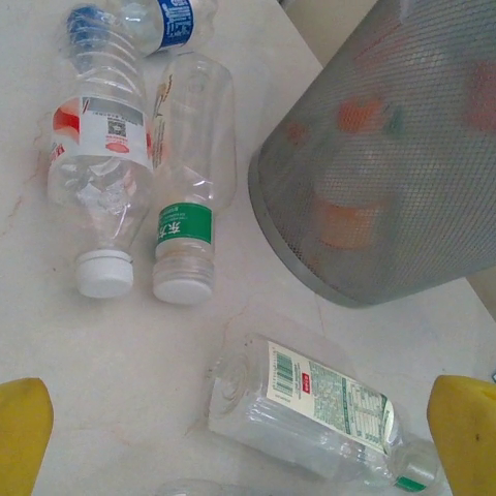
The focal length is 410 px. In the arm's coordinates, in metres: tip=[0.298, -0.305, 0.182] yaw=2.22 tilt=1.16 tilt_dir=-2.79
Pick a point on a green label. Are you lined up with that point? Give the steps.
Green label: at (182, 219)
Spot straight below the gripper: (62, 472)
Offset right in the picture ≈ 0.032 m
Offset up in the picture ≈ 0.146 m
Picture right, in the arm's axes = (cos(yaw), sin(yaw)) = (cos(2.22), sin(2.22)) = (-0.605, 0.797)
Picture up, in the arm's axes = (-sin(yaw), cos(yaw)) = (-0.797, -0.605)
Move = offset right × picture right + offset up × picture up = 0.032 × (-0.605, 0.797) + 0.146 × (-0.797, -0.605) = (-0.136, -0.063) m
Target = tip + move = (0.298, -0.305) + (-0.136, -0.063) = (0.162, -0.368) m
Distance to move = √((-0.136)² + (-0.063)²) = 0.150 m
Lined up (within 0.02 m)? 0.150 ≥ 0.02, so no
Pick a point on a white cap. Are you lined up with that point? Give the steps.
White cap: at (103, 273)
Spot straight below the gripper: (62, 472)
Offset right in the picture ≈ -0.010 m (measured parallel to the ground, though from here the point appears right of the landing spot)
Offset up in the picture ≈ 0.093 m
Picture right, in the arm's axes = (cos(yaw), sin(yaw)) = (cos(2.22), sin(2.22)) = (-0.605, 0.797)
Picture up, in the arm's axes = (-sin(yaw), cos(yaw)) = (-0.797, -0.605)
Move = offset right × picture right + offset up × picture up = -0.010 × (-0.605, 0.797) + 0.093 × (-0.797, -0.605) = (-0.068, -0.064) m
Target = tip + move = (0.298, -0.305) + (-0.068, -0.064) = (0.230, -0.369) m
Distance to move = √((-0.068)² + (-0.064)²) = 0.093 m
Lined up (within 0.02 m)? 0.093 ≥ 0.02, so no
